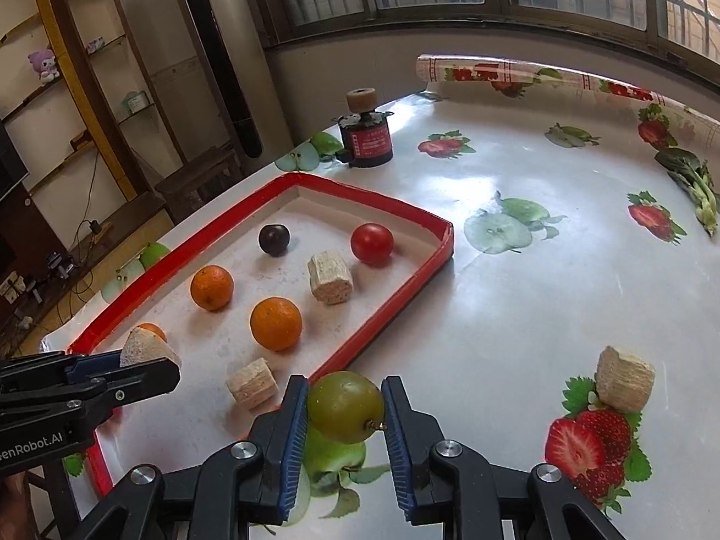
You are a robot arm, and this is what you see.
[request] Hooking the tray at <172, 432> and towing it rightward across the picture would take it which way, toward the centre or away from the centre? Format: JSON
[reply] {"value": "toward the centre"}
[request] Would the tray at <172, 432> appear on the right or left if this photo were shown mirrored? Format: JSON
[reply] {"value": "right"}
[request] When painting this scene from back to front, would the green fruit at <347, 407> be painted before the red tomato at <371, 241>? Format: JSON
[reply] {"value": "no"}
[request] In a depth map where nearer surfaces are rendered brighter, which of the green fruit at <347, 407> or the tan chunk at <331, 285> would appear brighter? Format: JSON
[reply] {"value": "the green fruit"}
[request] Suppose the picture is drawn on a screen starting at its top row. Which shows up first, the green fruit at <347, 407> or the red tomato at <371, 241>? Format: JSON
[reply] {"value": "the red tomato"}
